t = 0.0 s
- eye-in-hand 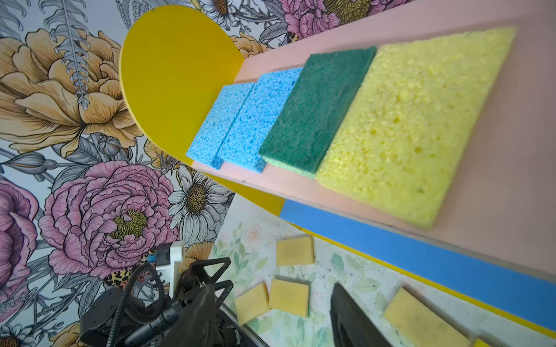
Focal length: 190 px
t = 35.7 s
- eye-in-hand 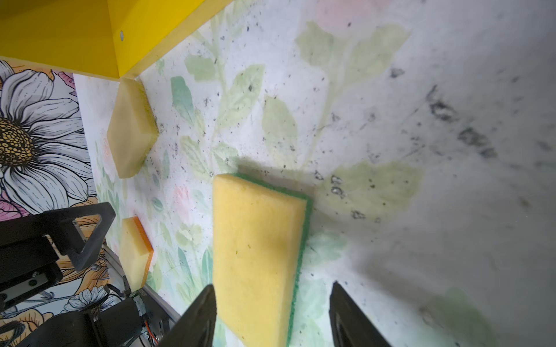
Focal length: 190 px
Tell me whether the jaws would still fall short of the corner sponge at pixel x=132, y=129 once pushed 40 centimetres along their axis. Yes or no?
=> no
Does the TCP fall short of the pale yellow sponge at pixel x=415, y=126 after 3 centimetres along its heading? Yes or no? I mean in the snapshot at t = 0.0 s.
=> yes
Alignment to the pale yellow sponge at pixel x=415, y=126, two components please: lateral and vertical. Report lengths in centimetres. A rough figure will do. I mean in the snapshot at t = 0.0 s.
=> Slide 9 centimetres right and 6 centimetres up.
